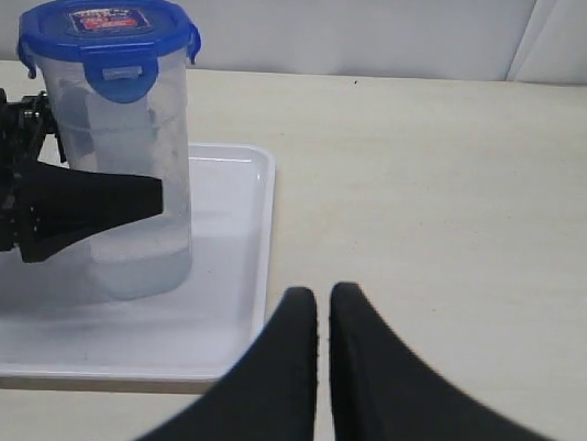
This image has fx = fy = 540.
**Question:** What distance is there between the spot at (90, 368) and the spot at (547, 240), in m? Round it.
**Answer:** around 0.34 meters

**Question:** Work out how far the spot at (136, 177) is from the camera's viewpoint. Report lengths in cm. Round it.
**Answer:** around 29 centimeters

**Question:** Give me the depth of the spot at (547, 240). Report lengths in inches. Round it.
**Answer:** around 17 inches

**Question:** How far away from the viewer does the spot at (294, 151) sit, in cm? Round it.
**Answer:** around 52 centimeters

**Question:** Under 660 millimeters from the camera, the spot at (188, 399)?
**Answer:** yes

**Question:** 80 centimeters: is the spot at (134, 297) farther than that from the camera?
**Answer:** no

